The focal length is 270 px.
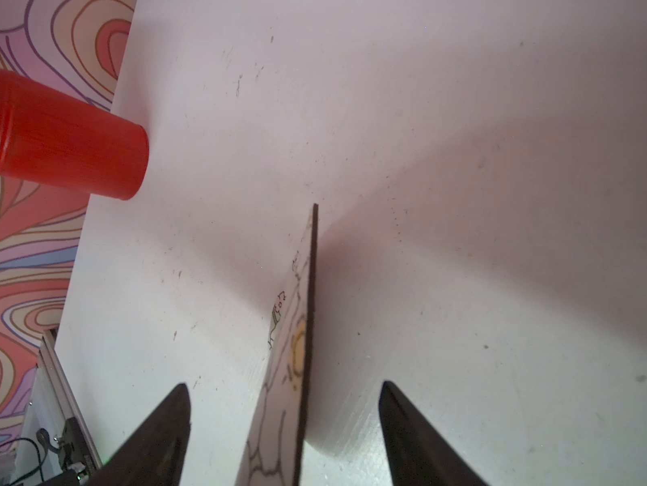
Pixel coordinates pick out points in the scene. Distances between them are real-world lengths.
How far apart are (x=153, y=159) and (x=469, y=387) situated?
1.319 ft

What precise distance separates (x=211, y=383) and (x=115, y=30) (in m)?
0.558

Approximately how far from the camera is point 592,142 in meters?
0.153

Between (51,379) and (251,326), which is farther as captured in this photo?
(51,379)

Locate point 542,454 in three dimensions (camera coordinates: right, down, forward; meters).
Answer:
(0.105, 0.096, 0.148)

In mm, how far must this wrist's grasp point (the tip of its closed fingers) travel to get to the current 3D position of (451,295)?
118

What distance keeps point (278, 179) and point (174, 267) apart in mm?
165

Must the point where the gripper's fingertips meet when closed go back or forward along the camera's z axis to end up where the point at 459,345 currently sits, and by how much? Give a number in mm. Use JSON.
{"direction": "forward", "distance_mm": 73}

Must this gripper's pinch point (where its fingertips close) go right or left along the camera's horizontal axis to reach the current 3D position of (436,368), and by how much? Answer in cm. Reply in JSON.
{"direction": "right", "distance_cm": 7.7}

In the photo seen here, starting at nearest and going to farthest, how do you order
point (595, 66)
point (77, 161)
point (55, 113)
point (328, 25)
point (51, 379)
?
point (595, 66), point (328, 25), point (55, 113), point (77, 161), point (51, 379)

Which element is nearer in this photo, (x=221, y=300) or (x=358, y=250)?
(x=358, y=250)

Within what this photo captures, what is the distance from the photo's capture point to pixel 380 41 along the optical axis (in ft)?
0.687

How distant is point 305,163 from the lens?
228 millimetres

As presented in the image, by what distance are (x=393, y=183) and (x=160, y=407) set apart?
0.174 m

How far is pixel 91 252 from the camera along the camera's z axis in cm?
40.5

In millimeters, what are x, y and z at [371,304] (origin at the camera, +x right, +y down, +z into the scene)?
(31, 39, 192)

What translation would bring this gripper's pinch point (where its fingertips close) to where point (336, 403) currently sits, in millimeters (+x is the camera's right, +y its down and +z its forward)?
(20, 55, 101)

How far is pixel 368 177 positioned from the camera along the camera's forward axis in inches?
7.97

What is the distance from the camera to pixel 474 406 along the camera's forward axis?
16.2 cm

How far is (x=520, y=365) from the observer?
0.510 ft

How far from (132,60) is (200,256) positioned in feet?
1.200

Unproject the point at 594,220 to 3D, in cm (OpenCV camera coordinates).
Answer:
(12.8, -1.0, 15.0)

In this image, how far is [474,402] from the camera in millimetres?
162

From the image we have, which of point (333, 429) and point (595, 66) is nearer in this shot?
point (595, 66)

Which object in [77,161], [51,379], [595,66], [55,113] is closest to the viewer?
[595,66]

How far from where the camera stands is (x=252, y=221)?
0.249 meters

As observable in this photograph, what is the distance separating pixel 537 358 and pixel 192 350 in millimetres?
274
